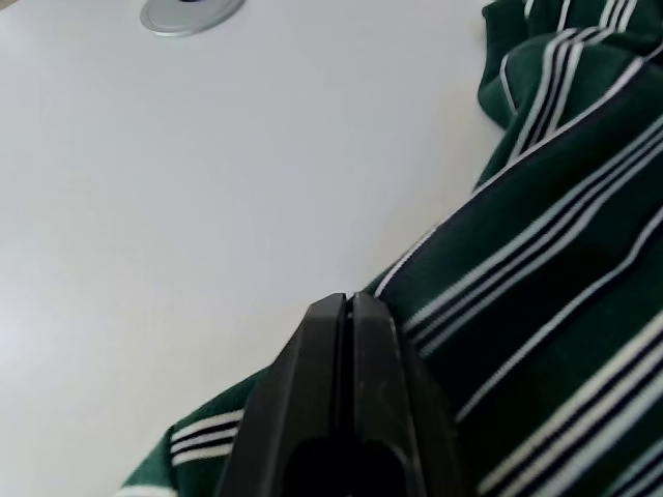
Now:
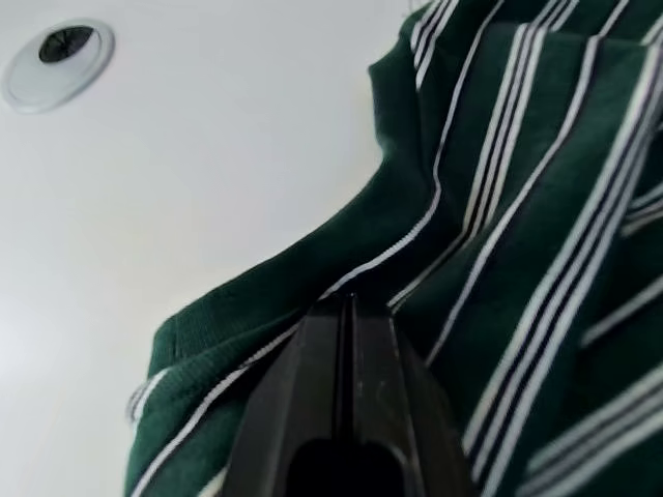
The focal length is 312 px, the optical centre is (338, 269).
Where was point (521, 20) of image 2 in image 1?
out of view
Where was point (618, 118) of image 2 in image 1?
out of view
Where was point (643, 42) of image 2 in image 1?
out of view
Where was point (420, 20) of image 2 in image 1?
out of view
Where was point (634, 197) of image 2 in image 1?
out of view
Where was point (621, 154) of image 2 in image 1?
out of view
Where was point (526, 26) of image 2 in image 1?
out of view
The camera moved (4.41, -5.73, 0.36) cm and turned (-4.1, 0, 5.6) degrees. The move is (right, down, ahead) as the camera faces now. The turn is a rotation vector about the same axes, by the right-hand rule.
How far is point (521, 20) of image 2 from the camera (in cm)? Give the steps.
In image 1: out of view, so can't triangulate
Depth ≈ 12.7 cm
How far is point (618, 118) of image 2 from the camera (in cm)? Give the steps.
In image 1: out of view, so can't triangulate
Depth ≈ 10.5 cm
